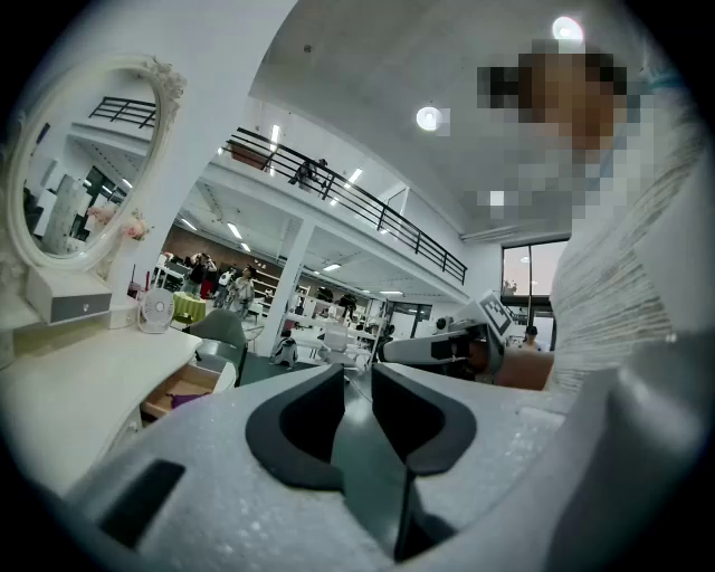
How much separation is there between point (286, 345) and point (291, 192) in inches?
100.90

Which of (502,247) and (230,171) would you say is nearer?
(230,171)

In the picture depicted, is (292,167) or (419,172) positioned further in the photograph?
(419,172)

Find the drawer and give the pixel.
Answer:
[189, 387]

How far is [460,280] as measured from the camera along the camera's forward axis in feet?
16.86

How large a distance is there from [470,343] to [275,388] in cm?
20.4

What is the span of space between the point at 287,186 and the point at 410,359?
326.9 cm

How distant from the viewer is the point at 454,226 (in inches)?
207.27

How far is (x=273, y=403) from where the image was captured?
64mm

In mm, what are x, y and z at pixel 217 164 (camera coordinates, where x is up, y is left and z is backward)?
(2021, 2404, -2039)

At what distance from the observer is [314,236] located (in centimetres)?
346.5

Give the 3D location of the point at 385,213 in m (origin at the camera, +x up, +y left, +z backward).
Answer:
(1.669, -0.704, -3.925)

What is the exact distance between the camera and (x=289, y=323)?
120.47 inches

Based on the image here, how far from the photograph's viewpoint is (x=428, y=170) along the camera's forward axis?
381.8cm

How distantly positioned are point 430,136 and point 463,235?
12.142 ft

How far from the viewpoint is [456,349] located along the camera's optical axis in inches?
6.61

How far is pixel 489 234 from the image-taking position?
4.50m

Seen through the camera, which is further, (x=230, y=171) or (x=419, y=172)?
(x=419, y=172)
